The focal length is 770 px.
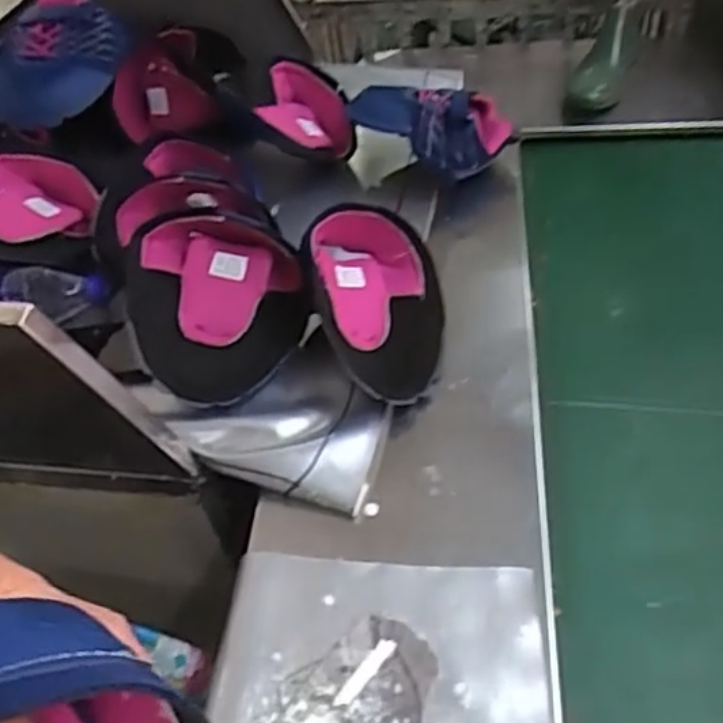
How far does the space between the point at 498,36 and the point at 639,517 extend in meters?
0.802

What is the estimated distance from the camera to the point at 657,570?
2.030 feet

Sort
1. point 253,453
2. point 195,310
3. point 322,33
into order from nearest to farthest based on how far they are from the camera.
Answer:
point 253,453 < point 195,310 < point 322,33

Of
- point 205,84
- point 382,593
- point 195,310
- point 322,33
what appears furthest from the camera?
point 322,33

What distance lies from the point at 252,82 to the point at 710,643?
82.7cm

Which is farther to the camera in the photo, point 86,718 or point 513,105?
point 513,105

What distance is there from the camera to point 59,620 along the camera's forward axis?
0.275m

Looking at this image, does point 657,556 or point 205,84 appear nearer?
point 657,556

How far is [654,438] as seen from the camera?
2.286ft

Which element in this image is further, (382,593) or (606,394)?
(606,394)

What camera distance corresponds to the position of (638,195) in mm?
920

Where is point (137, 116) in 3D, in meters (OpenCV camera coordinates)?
(-0.298, -0.328, 1.009)

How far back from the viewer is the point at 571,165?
37.83 inches

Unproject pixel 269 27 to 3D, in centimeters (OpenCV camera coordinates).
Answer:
(-12.4, -45.3, 101.4)

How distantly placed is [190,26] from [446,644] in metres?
0.836

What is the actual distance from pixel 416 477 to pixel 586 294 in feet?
1.008

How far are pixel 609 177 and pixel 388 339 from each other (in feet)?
1.318

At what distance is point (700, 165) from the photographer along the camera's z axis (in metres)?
0.944

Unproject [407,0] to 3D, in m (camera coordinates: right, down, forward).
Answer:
(0.068, -0.537, 1.104)

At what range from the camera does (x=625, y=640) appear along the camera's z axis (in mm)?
584

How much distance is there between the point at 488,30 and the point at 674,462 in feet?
2.457

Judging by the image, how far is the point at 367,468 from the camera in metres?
0.661

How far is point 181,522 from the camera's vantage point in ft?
2.385
